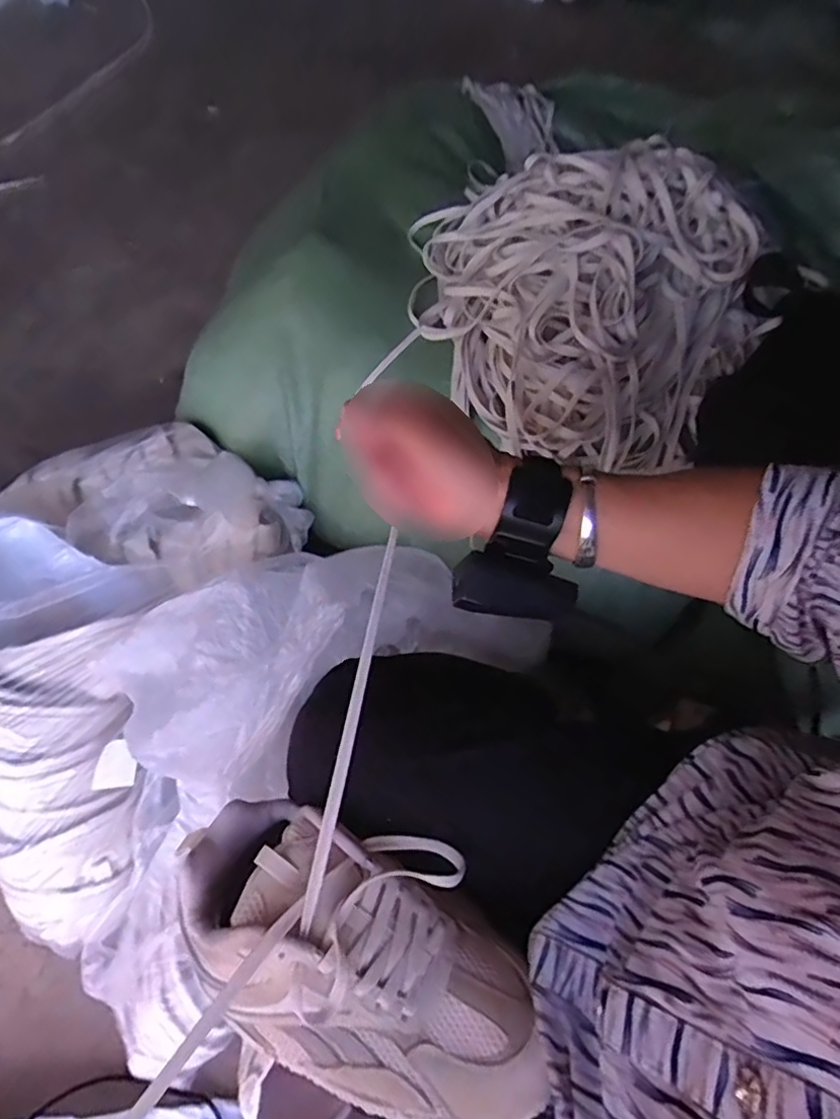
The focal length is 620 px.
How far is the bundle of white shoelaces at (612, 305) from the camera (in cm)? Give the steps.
Endpoints: (420, 324), (771, 324)
Real size ≈ 32.9 cm
Size in pixels = 771 − 420 = 351 px
Depth = focal length × real size / size in pixels = 620 × 32.9 / 351 = 58.1 cm
